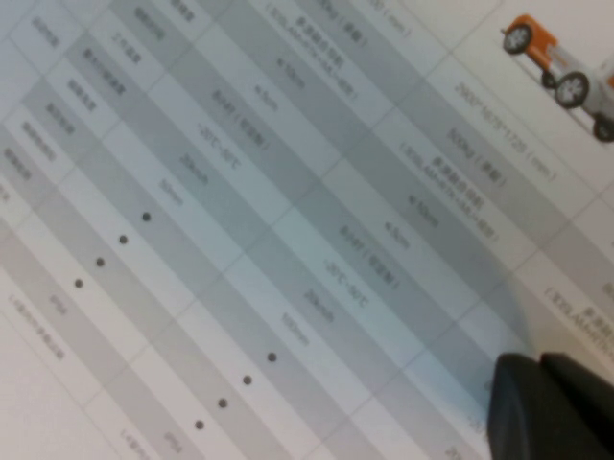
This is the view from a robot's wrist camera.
Find the printed table page and give the pixel. If something is missing from the image, reply "n/a".
=> (240, 192)
Tell me the distance from the viewpoint to pixel (222, 179).
=> approximately 13.5cm
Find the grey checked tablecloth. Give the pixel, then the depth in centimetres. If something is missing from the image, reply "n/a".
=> n/a
